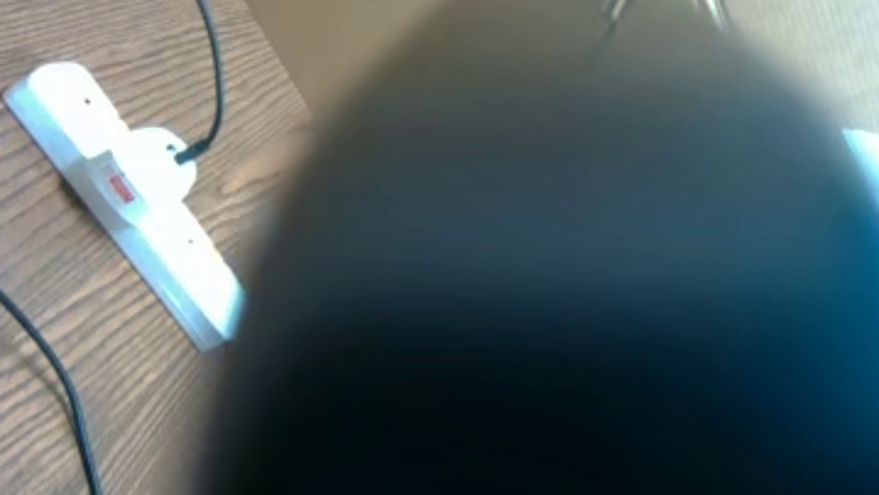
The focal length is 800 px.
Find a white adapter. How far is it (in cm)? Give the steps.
Location: (121, 170)
Edge pixels: (104, 225), (181, 164)
Size in pixels = sqrt((181 - 104)^2 + (225 - 164)^2) = 98 px
Physical size: about 6.4 cm
Depth = focal length * physical size / size in pixels = 800 * 6.4 / 98 = 52.2 cm
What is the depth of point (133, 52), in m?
0.617
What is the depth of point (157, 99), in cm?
62.5
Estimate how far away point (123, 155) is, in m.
0.487
